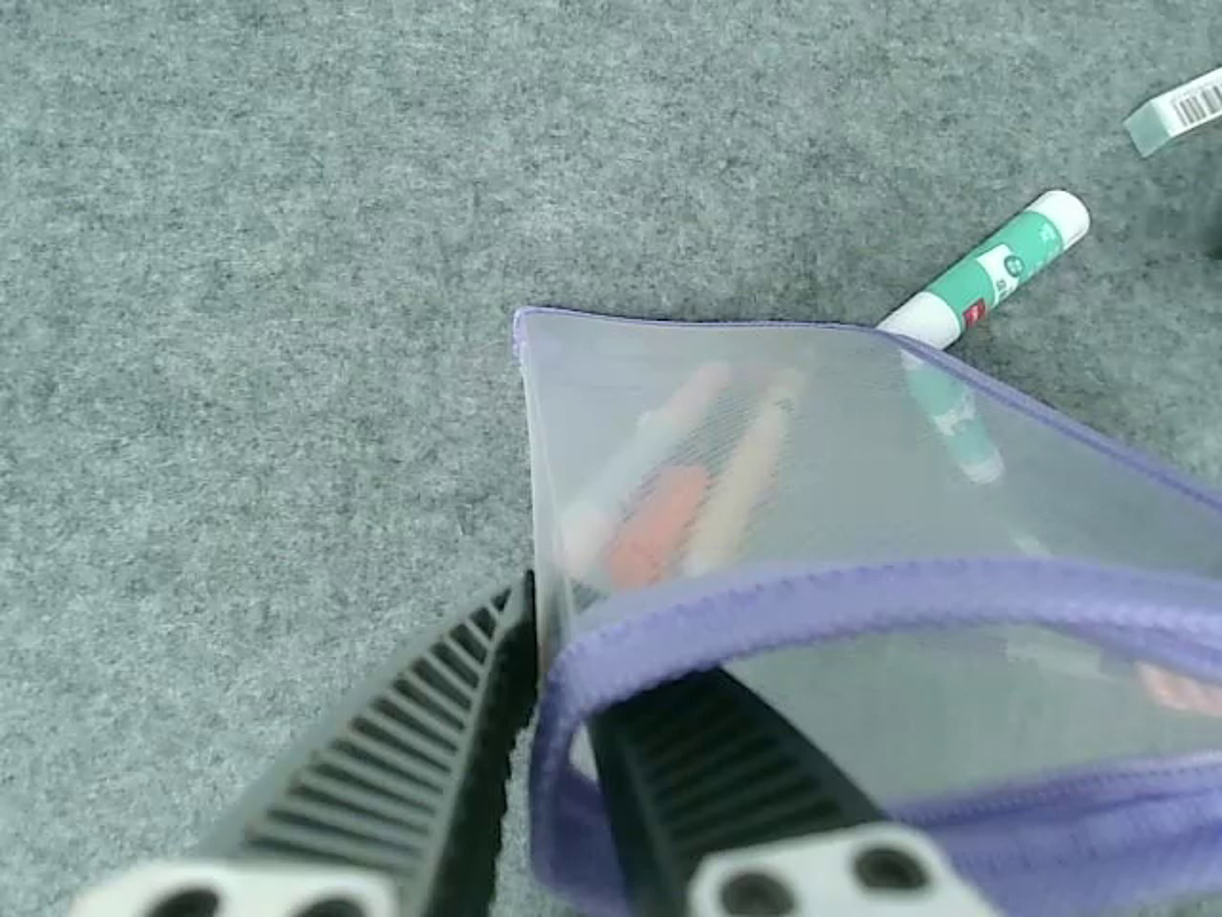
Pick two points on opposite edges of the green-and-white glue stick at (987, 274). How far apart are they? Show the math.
Actual size ≈ 1.8 cm
Edges: (971, 253), (1005, 297)
Apparent size = √((1005 − 971)² + (297 − 253)²) = 56 px
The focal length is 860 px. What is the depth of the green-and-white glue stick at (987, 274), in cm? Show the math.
Distance from the camera = focal length × actual size ÷ apparent size = 860 × 1.8 ÷ 56 = 27.6 cm
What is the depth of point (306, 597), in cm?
28.0
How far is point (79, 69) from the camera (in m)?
0.301
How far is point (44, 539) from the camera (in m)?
0.279
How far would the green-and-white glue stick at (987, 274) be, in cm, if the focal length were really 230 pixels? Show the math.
Distance from the camera = focal length × actual size ÷ apparent size = 230 × 1.8 ÷ 56 = 7.4 cm
